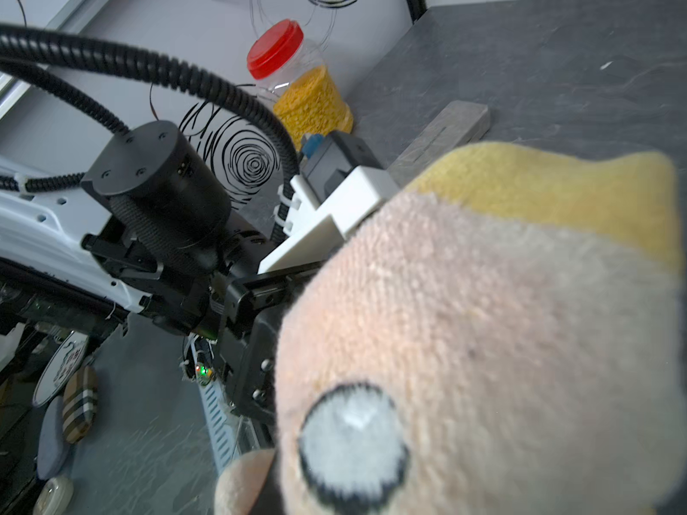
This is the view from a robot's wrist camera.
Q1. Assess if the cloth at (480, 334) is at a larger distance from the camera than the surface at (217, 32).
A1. no

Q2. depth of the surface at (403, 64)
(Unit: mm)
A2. 629 mm

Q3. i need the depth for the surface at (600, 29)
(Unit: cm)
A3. 42.3 cm

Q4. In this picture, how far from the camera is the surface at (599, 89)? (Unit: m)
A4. 0.380 m

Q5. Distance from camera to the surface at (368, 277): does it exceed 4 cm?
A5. yes

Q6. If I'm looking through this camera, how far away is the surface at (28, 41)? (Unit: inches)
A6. 3.3 in

